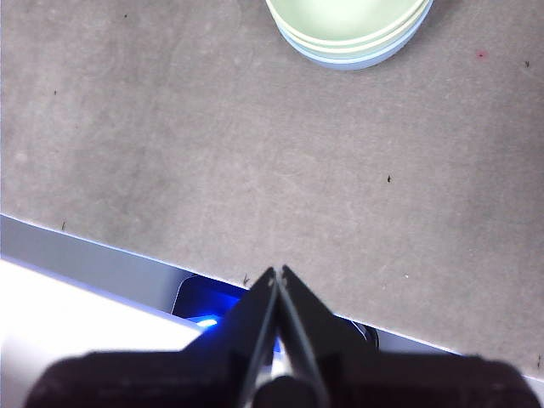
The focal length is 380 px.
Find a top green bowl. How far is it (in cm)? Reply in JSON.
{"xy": [333, 23], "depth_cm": 37.2}
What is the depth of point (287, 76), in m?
0.38
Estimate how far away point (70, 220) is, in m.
0.42
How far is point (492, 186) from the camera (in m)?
0.32
